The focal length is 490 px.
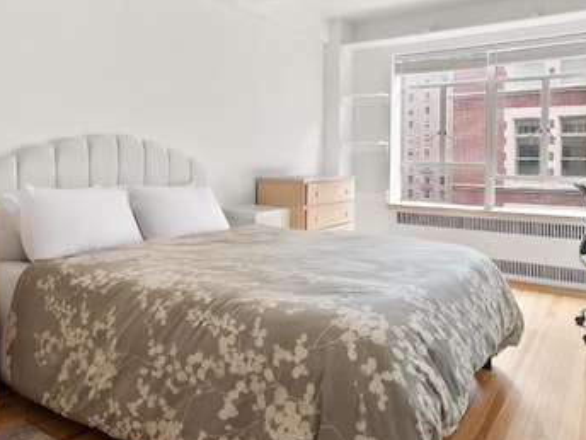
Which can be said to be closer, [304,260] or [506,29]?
[304,260]

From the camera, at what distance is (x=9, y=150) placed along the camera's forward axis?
2716 millimetres

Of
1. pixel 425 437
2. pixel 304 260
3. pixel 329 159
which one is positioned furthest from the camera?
pixel 329 159

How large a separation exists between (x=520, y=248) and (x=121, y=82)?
369 cm

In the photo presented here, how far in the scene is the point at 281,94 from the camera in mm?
4683

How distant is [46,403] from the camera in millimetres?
2127

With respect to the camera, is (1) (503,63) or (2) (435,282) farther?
(1) (503,63)

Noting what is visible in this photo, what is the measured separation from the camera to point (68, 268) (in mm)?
2186

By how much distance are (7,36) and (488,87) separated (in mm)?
4009

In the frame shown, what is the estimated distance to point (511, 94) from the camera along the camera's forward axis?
15.5 feet

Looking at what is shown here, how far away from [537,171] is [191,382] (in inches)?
160

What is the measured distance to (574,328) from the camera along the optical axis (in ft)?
10.8

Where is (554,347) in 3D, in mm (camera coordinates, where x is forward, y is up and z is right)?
(2969, -748, 1576)

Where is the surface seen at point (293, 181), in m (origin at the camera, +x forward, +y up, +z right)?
(4.18, 0.35, 0.01)

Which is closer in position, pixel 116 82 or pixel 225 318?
pixel 225 318

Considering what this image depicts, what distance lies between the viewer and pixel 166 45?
3502 millimetres

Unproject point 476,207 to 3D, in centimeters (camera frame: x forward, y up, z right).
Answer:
(482, 15, 184)

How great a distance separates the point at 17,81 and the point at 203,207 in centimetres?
129

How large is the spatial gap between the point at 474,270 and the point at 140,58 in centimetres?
257

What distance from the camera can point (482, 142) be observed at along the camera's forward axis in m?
4.94

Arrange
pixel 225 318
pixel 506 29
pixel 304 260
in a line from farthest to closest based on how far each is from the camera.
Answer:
pixel 506 29
pixel 304 260
pixel 225 318

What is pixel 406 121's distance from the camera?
17.7 ft

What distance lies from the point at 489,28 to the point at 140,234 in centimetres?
361
